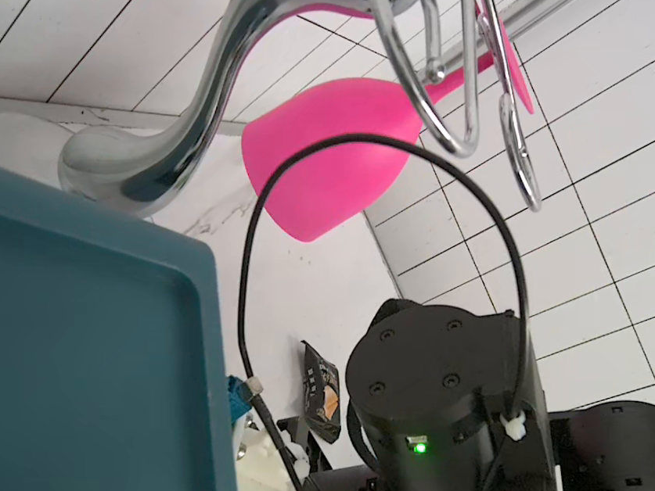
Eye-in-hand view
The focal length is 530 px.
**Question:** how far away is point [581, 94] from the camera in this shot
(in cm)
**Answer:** 66

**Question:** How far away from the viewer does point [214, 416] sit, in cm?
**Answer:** 12

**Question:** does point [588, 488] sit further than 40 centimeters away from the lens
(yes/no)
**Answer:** no

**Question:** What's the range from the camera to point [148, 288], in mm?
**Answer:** 124

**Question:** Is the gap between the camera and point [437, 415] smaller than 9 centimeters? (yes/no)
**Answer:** no

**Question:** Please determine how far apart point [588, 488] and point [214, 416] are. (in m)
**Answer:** 0.17

